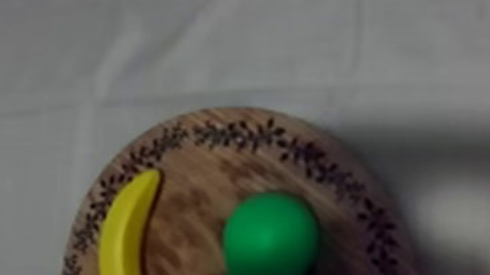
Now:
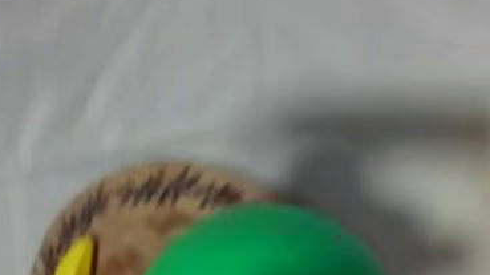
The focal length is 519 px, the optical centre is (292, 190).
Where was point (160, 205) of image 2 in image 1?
[239, 149]
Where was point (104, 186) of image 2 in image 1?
[182, 123]
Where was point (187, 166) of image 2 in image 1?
[274, 117]
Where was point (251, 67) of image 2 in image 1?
[354, 34]
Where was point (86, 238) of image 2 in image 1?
[153, 171]
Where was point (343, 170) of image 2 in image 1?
[428, 150]
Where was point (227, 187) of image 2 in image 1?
[311, 146]
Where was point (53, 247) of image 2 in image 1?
[115, 175]
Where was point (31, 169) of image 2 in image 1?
[107, 95]
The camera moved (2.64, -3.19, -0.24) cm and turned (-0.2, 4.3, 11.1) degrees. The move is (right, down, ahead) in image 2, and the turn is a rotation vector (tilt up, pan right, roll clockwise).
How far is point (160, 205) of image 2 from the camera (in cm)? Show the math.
In image 1: (239, 149)
Lens distortion: small
Without the rotation = (239, 149) rotated by (0.2, -4.3, -11.1) degrees = (192, 162)
Disparity in y = 162 - 205 = -43 px
Pixels from centre = 162 - 190 = -28 px
Depth = (focal length × move down - pixels from centre × move ahead) / disparity = (519 × (-3.19) - (-28) × (-0.24)) / (-43) = (-1655.61 - 6.72) / (-43) = -1662.33 / (-43) = 38.7 cm
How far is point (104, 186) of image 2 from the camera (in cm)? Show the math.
In image 1: (182, 123)
Lens distortion: too large to triangulate
Depth ≈ 40.7 cm
